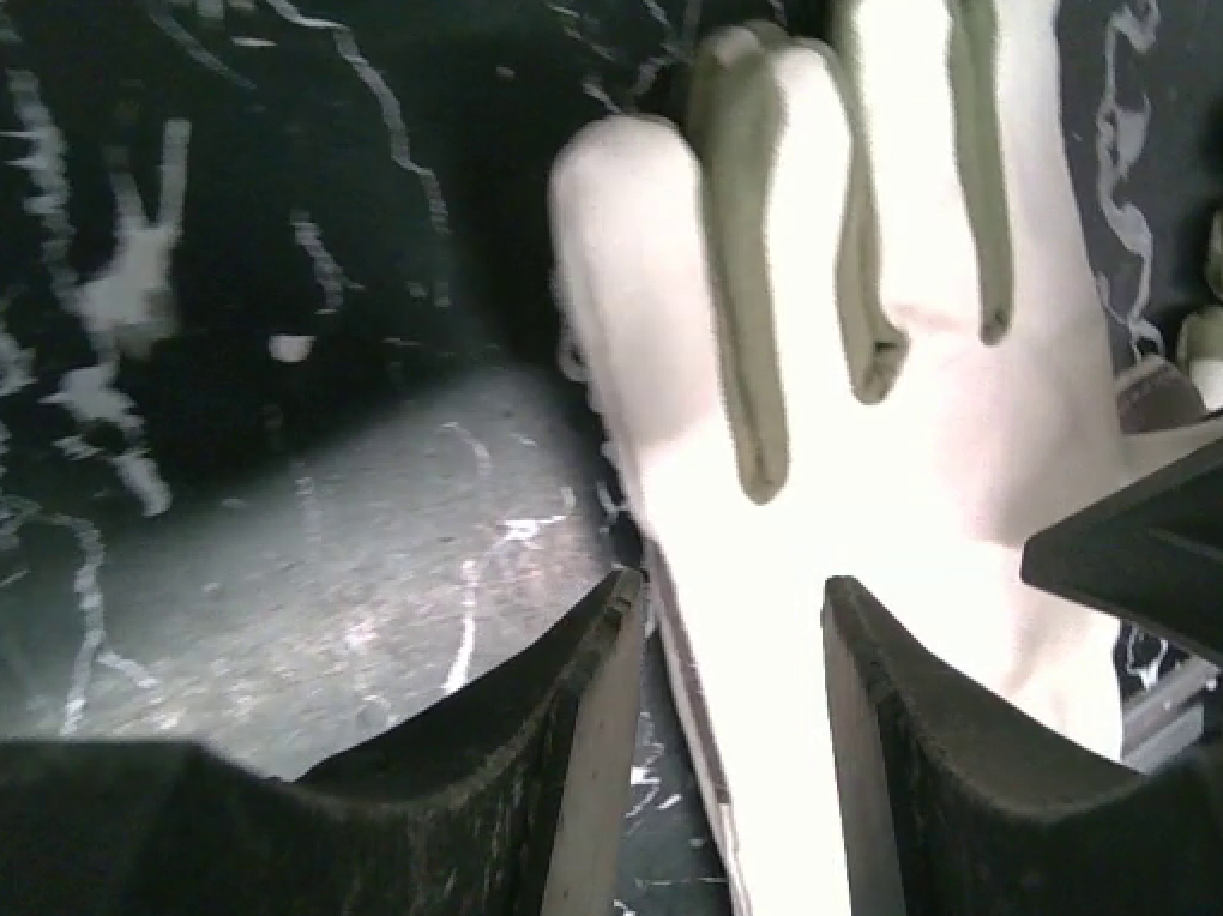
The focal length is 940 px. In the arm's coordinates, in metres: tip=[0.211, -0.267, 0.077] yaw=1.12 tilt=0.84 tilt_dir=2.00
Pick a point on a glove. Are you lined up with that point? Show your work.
Glove: pixel (833, 312)
Going straight down, the gripper lands at: (560, 500)
Error right in the image ~ 0.051 m
Error up in the image ~ 0.039 m
Image right, in the arm's axes = (cos(yaw), sin(yaw)) = (cos(1.12), sin(1.12)) = (0.436, 0.900)
Image up, in the arm's axes = (-sin(yaw), cos(yaw)) = (-0.900, 0.436)
Move = error right * image right + error up * image up = 0.051 * (0.436, 0.900) + 0.039 * (-0.900, 0.436) = (-0.013, 0.063) m
New position = tip + move = (0.211, -0.267) + (-0.013, 0.063) = (0.198, -0.204) m
Length of the move = sqrt((-0.013)**2 + 0.063**2) = 0.064 m
Lined up (within 0.02 m)? 0.064 >= 0.02, so no
